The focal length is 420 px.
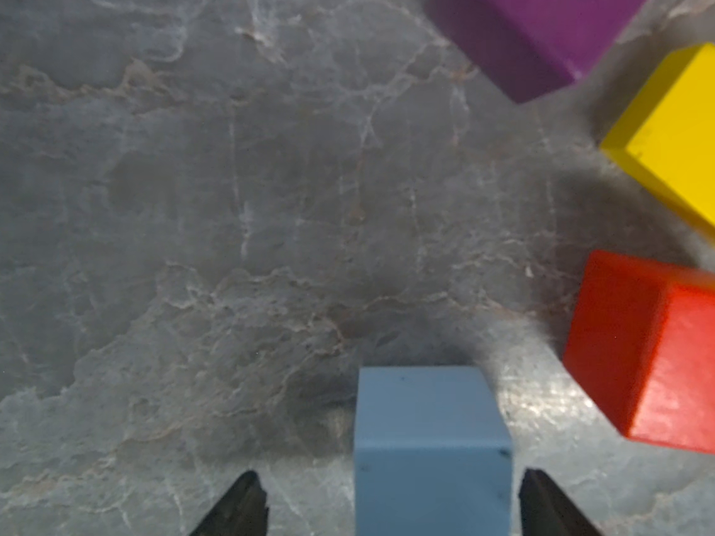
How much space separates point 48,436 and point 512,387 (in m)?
0.118

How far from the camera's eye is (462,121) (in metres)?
0.091

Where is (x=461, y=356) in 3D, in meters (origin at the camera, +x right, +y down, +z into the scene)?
(0.026, 0.020, 0.105)

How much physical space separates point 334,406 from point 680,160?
0.306 ft

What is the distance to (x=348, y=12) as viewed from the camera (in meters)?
0.088

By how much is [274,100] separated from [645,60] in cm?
8.2

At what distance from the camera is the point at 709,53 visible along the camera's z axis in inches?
2.87

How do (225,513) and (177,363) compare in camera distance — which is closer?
(225,513)

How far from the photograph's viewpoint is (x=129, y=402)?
113 mm

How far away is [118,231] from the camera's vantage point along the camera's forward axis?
103 mm

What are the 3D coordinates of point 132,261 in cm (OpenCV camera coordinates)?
(-5.2, -0.2, 10.4)

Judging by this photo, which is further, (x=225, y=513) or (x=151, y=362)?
(x=151, y=362)

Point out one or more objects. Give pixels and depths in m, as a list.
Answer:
- red cube (686, 354): 0.072 m

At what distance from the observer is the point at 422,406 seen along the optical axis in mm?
90

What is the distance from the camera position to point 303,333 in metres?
0.106

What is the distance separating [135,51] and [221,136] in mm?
24

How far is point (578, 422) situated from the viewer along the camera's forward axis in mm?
107
